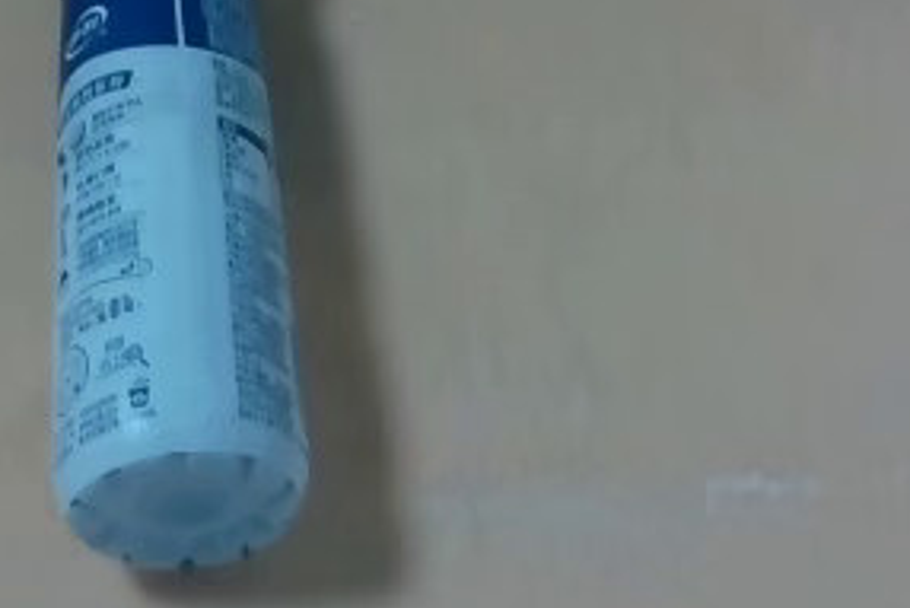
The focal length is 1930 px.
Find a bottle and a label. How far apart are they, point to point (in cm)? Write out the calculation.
Bottle: pixel (176, 393), depth ≈ 36.5 cm
Label: pixel (176, 297), depth ≈ 37.8 cm
Gap in the image plane ≈ 1.7 cm
Depth gap = 37.8 - 36.5 = 1.3 cm
Distance = √(gap in the image plane² + depth gap²) = √(1.7² + 1.3²) = 2.1 cm
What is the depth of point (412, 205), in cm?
47.8
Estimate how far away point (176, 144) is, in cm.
40.3
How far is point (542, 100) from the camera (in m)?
0.500
